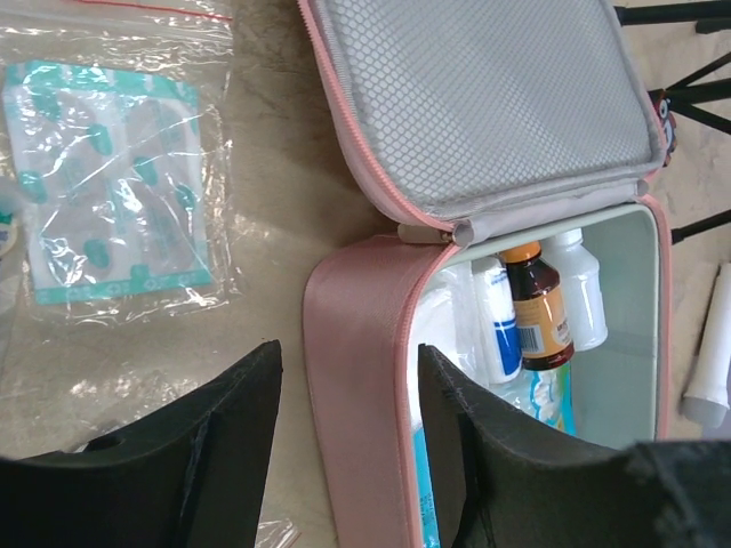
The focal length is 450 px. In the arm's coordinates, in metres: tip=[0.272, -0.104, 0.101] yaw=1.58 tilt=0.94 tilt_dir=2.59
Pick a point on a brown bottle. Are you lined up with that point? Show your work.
Brown bottle: at (546, 345)
Going straight down, the gripper lands at: (248, 313)
Gap right in the image ~ 0.191 m
Gap up in the image ~ -0.035 m
Image right, in the arm's axes = (cos(yaw), sin(yaw)) = (cos(1.58), sin(1.58)) = (-0.009, 1.000)
Image up, in the arm's axes = (-sin(yaw), cos(yaw)) = (-1.000, -0.009)
Move = gap right * image right + gap up * image up = 0.191 * (-0.009, 1.000) + (-0.035) * (-1.000, -0.009) = (0.033, 0.191) m
Goal = tip + move = (0.272, -0.104) + (0.033, 0.191) = (0.305, 0.087) m
Distance to move = sqrt(0.033**2 + 0.191**2) = 0.194 m
Lined up (within 0.02 m)? 0.194 >= 0.02, so no
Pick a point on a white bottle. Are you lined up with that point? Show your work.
White bottle: at (577, 267)
Going straight down, the gripper lands at: (248, 313)
Gap right in the image ~ 0.217 m
Gap up in the image ~ 0.017 m
Image right, in the arm's axes = (cos(yaw), sin(yaw)) = (cos(1.58), sin(1.58)) = (-0.009, 1.000)
Image up, in the arm's axes = (-sin(yaw), cos(yaw)) = (-1.000, -0.009)
Move = gap right * image right + gap up * image up = 0.217 * (-0.009, 1.000) + 0.017 * (-1.000, -0.009) = (-0.019, 0.217) m
Goal = tip + move = (0.272, -0.104) + (-0.019, 0.217) = (0.253, 0.113) m
Distance to move = sqrt((-0.019)**2 + 0.217**2) = 0.218 m
Lined up (within 0.02 m)? 0.218 >= 0.02, so no
